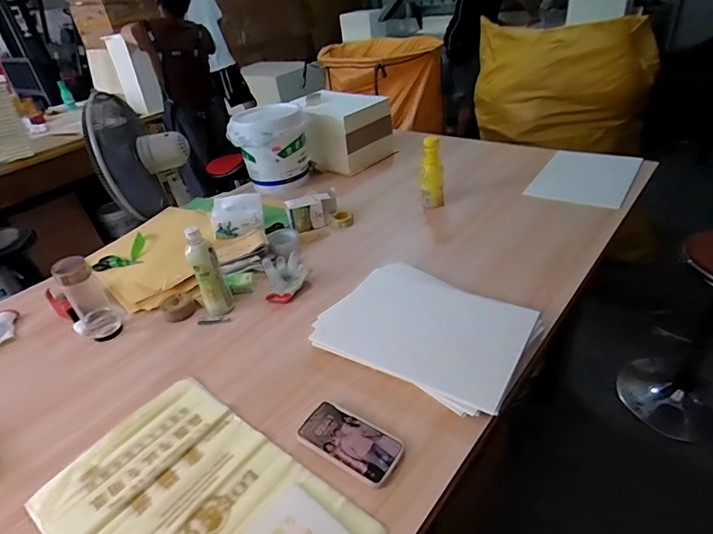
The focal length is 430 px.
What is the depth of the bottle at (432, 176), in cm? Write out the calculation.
Edges: (430, 136), (433, 208)
True span across the view ≈ 21.0 cm
Span in pixels = √((433 - 430)² + (208 - 136)²) = 72 px
Depth = focal length × true span / span in pixels = 430 × 21.0 / 72 = 125.4 cm
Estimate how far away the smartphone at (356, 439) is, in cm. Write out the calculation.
Edges: (308, 416), (394, 469)
True span across the view ≈ 16.1 cm
Span in pixels = √((394 - 308)² + (469 - 416)²) = 101 px
Depth = focal length × true span / span in pixels = 430 × 16.1 / 101 = 68.5 cm
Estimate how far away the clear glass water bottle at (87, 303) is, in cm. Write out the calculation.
Edges: (65, 257), (110, 339)
True span across the view ≈ 20.6 cm
Span in pixels = √((110 - 65)² + (339 - 257)²) = 94 px
Depth = focal length × true span / span in pixels = 430 × 20.6 / 94 = 94.2 cm
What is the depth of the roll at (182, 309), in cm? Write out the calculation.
Edges: (163, 315), (195, 300)
True span across the view ≈ 8.4 cm
Span in pixels = √((195 - 163)² + (315 - 300)²) = 35 px
Depth = focal length × true span / span in pixels = 430 × 8.4 / 35 = 103.2 cm
